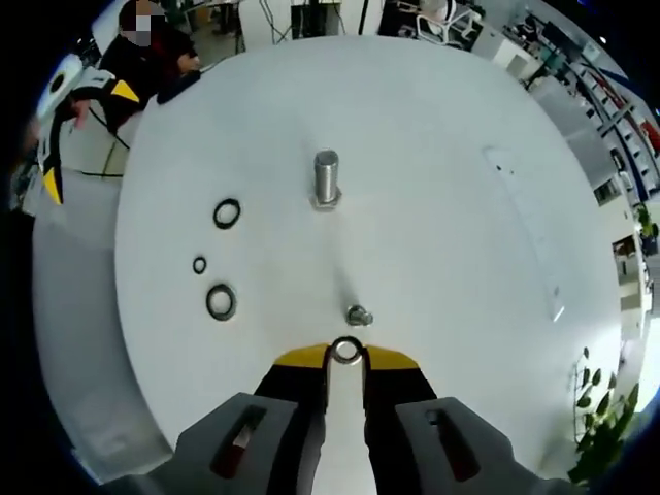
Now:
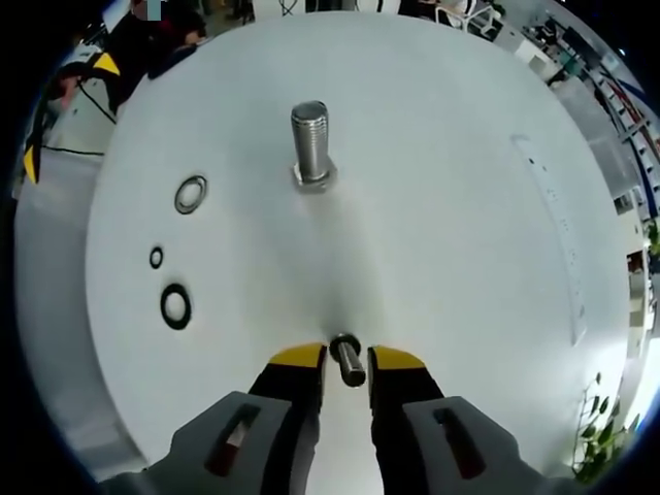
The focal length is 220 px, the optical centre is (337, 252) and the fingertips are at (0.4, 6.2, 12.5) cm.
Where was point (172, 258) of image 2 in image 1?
[213, 265]
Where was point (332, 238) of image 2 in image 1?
[342, 245]
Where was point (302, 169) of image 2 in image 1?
[318, 195]
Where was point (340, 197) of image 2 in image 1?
[346, 213]
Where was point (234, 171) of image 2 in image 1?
[262, 195]
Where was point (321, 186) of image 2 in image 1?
[332, 206]
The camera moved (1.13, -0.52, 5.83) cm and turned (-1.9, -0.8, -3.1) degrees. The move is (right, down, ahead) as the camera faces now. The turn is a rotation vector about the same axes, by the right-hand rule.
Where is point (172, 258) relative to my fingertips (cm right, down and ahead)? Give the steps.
In image 1: (213, 265)
Lens distortion: too large to triangulate
Depth ~ 13.8 cm
Right of the camera ~ -13.1 cm
Down from the camera ~ 0.5 cm
Offset = (right, down, depth) - fingertips = (-13.1, 0.5, 13.8) - (0.4, 6.2, 12.5) = (-13.5, -5.7, 1.3) cm
Would the fingertips close on that exact spot? no
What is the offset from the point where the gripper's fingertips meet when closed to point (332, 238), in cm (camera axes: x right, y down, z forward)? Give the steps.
In image 1: (342, 245)
Lens distortion: small
With the camera's turn undone = (342, 245) rotated by (1.9, 0.8, 3.1) degrees = (346, 238)
Disparity in x = 346 - 332 = 14 px
Pixels from centre = 346 - 337 = 9 px
Depth = (focal length * move right - pixels from centre * move ahead) / disparity = (220 * 1.13 - 9 * 5.83) / 14 = (248.6 - 52.47) / 14 = 196.13 / 14 = 14.0 cm
Right of the camera = (x - centre x) * depth / focal length = (332 - 337) * 14.0 / 220 = -0.3 cm
Down from the camera = (y - centre y) * depth / focal length = (238 - 252) * 14.0 / 220 = -0.9 cm
Offset = (right, down, depth) - fingertips = (-0.3, -0.9, 14.0) - (0.4, 6.2, 12.5) = (-0.7, -7.1, 1.5) cm
Would the fingertips close on that exact spot? no
